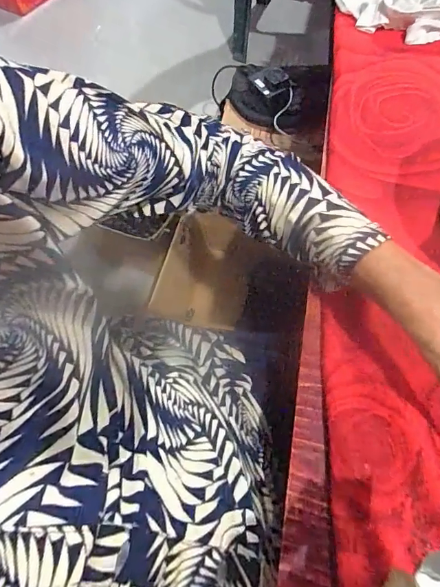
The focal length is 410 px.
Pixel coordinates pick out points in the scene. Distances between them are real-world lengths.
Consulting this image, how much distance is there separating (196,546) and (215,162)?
0.240m

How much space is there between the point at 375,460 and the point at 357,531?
39 millimetres

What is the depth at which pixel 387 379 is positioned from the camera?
11.62 inches

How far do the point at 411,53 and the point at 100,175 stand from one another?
16.09 inches

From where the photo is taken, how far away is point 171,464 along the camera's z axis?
284 mm

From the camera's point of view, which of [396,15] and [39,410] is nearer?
[39,410]

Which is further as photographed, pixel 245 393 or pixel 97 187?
pixel 245 393

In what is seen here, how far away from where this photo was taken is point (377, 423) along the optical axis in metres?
0.290

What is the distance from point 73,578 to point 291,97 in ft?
2.622

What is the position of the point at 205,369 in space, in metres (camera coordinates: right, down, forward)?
(-0.009, 0.059, 0.383)

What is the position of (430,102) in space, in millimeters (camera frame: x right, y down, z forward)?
(228, -206, 384)

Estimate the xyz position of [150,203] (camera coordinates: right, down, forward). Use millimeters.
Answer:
(-52, -73, 313)

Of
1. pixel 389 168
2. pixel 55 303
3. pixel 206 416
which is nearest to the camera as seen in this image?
pixel 55 303

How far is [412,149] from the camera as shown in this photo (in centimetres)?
36.7

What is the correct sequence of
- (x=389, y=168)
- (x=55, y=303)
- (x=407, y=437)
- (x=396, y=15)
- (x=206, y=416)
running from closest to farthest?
(x=55, y=303)
(x=407, y=437)
(x=206, y=416)
(x=389, y=168)
(x=396, y=15)

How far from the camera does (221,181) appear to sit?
30.2 cm

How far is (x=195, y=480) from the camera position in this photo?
29.4cm

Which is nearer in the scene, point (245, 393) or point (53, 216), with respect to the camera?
point (53, 216)

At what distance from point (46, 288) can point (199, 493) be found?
6.24 inches

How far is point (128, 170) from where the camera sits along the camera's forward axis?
0.821 ft

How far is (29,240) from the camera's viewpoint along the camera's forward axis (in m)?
0.222

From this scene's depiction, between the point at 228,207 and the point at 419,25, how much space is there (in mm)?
347

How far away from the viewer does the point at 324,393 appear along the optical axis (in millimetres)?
310
